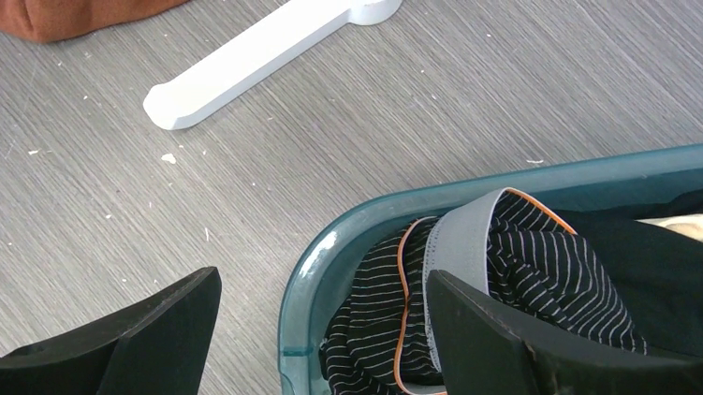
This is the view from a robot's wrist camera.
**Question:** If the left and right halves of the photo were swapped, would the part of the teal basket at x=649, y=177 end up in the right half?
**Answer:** No.

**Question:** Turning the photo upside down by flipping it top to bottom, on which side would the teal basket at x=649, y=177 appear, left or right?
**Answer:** Right.

